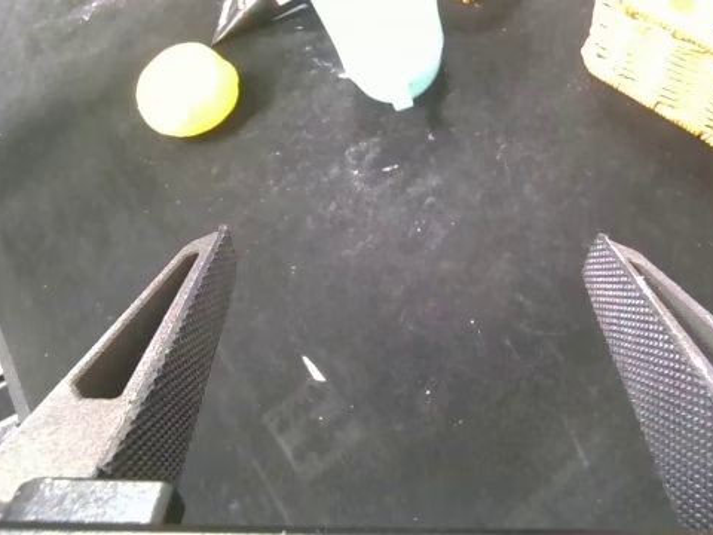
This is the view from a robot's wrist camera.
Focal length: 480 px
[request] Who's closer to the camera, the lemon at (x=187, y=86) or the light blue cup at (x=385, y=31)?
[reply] the light blue cup
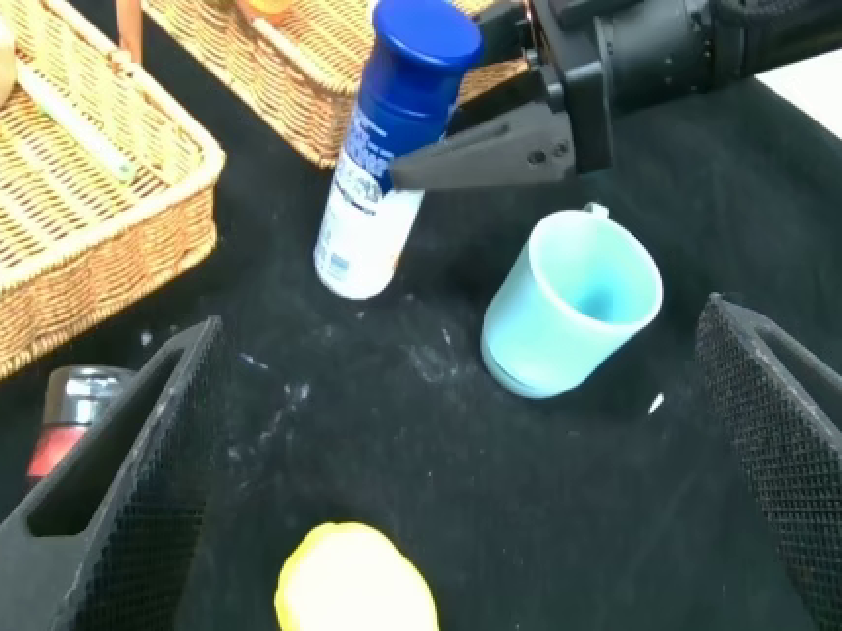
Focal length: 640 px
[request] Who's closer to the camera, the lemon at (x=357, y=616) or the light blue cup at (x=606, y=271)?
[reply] the lemon
